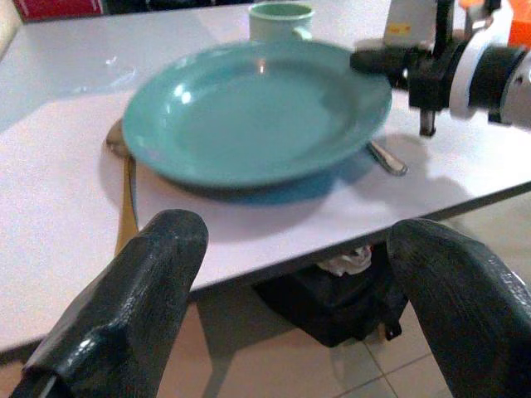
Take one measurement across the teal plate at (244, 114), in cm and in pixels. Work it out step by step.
Real span ≈ 21.2 cm
Edges: (124, 120), (388, 109)
Apparent span = √((388 - 124)² + (120 - 109)²) = 264 px
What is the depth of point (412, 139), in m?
0.314
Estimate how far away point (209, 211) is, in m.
0.248
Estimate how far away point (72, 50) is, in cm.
51.4
